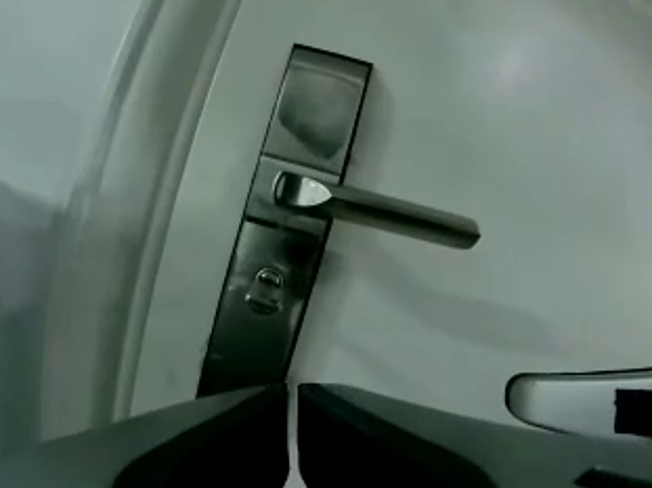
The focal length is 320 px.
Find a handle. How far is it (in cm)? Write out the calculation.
Location: (300, 193)
Edges: (273, 186), (479, 238)
Apparent size = √((479 − 273)² + (238 − 186)²) = 212 px
Real size ≈ 13.1 cm
Distance from the camera = focal length × real size / apparent size = 320 × 13.1 / 212 = 19.8 cm
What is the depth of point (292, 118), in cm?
23.9
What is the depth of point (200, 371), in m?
0.25
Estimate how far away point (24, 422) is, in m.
0.30
